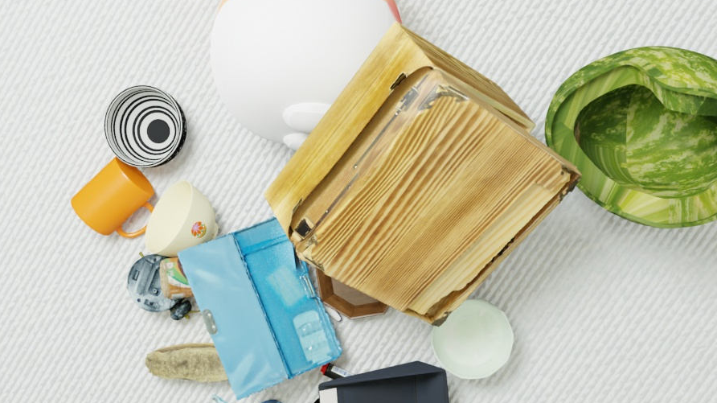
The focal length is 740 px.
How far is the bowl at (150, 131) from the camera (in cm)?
110.8
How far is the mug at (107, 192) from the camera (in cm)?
112.4
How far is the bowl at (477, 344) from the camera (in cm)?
107.1
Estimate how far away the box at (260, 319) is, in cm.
106.5
